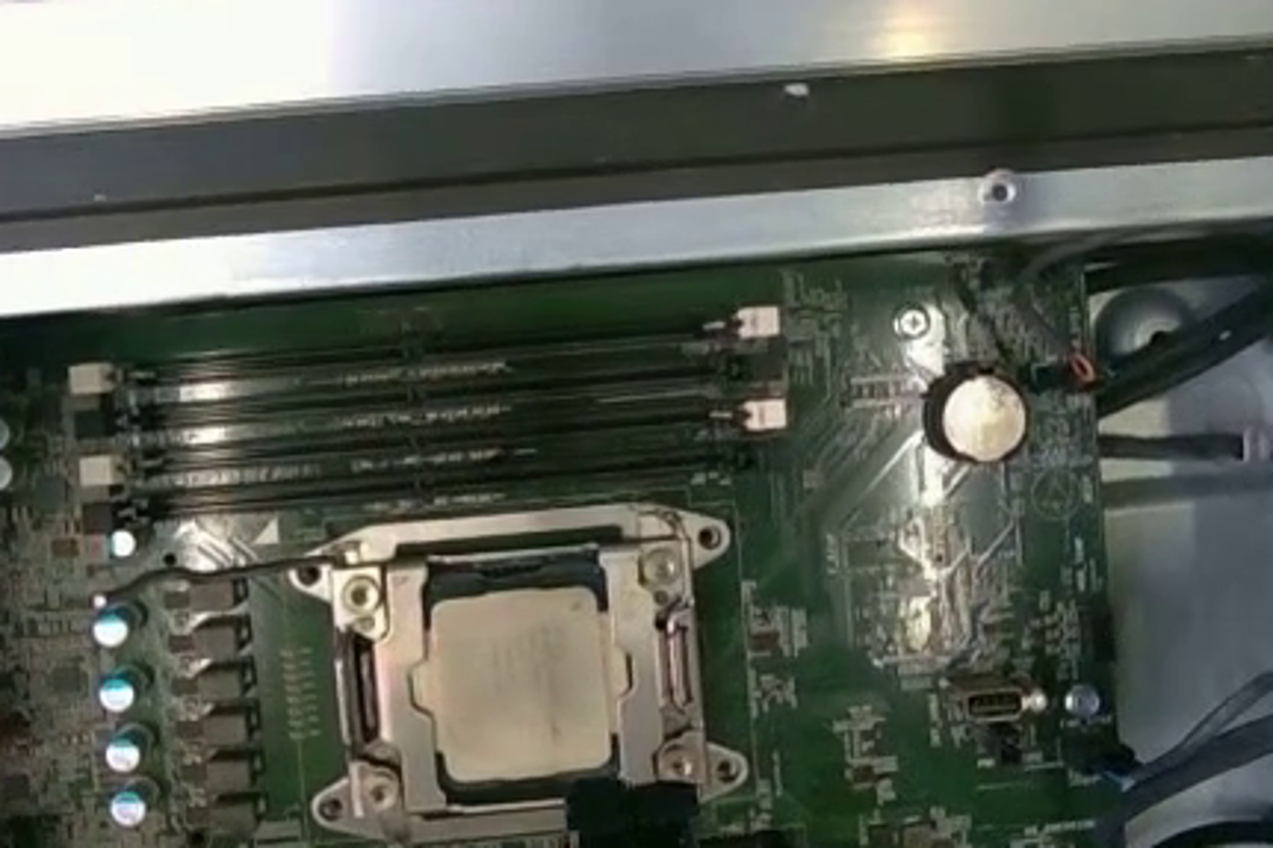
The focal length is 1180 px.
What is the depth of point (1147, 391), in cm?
29.1
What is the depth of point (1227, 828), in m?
0.29
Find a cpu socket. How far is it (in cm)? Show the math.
Position in the image: (515, 648)
Opposite edges: (337, 688), (699, 660)
Apparent size = sqrt((699 - 337)^2 + (688 - 660)^2) = 363 px
True size ≈ 8.4 cm
Depth = focal length * true size / apparent size = 1180 * 8.4 / 363 = 27.3 cm
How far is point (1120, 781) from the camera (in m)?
0.26
